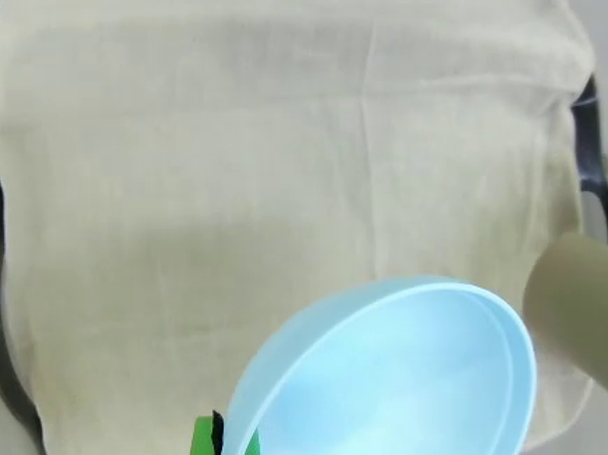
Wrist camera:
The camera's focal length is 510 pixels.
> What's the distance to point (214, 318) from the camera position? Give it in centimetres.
26.3 cm
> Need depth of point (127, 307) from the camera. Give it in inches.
9.7 in
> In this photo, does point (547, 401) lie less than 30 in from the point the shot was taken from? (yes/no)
yes
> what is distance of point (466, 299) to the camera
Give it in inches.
5.8 in
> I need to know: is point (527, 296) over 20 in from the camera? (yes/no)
no
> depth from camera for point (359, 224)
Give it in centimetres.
28.9 cm
